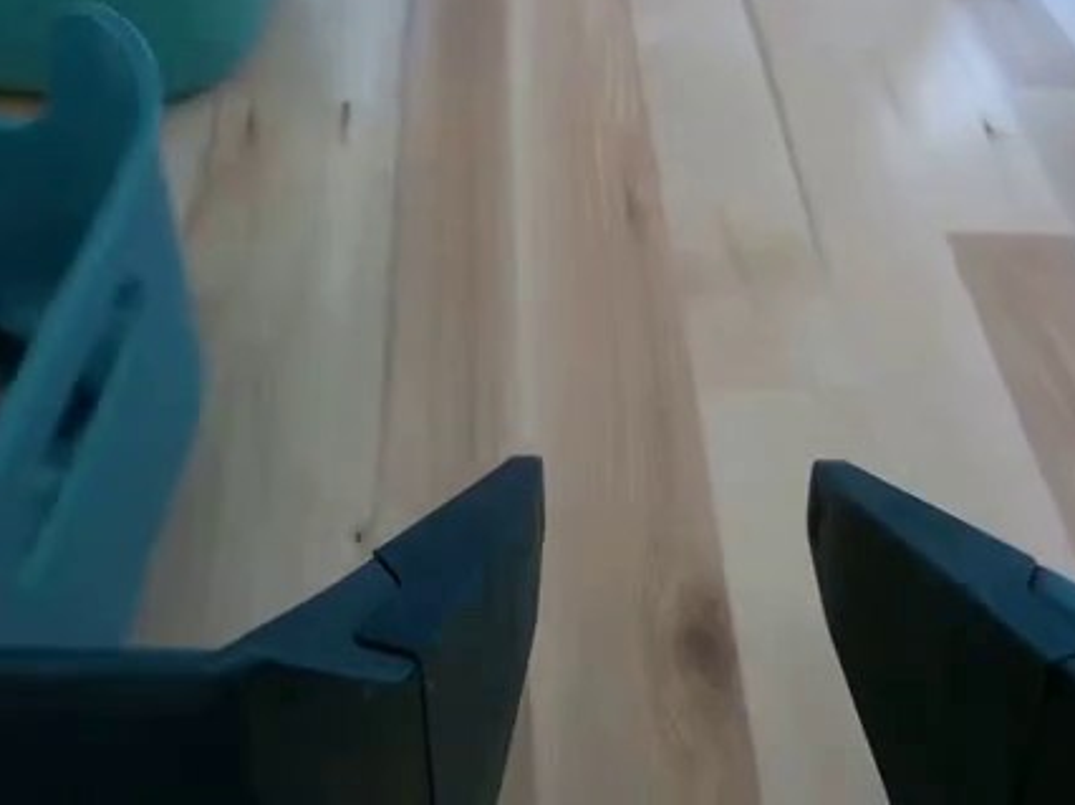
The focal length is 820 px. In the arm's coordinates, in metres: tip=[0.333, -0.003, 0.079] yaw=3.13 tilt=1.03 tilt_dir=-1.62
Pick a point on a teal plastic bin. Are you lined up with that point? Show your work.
Teal plastic bin: pixel (1, 208)
Where the gripper would land if lowered vertically: (637, 677)
Offset right in the image ≈ -0.144 m
Offset up in the image ≈ 0.084 m
Image right, in the arm's axes = (cos(yaw), sin(yaw)) = (cos(3.13), sin(3.13)) = (-1.000, 0.012)
Image up, in the arm's axes = (-sin(yaw), cos(yaw)) = (-0.012, -1.000)
Move = offset right * image right + offset up * image up = -0.144 * (-1.000, 0.012) + 0.084 * (-0.012, -1.000) = (0.143, -0.086) m
New position = tip + move = (0.333, -0.003) + (0.143, -0.086) = (0.476, -0.089) m
Distance to move = sqrt(0.143^2 + (-0.086)^2) = 0.167 m
Lined up (within 0.02 m)? 0.167 >= 0.02, so no
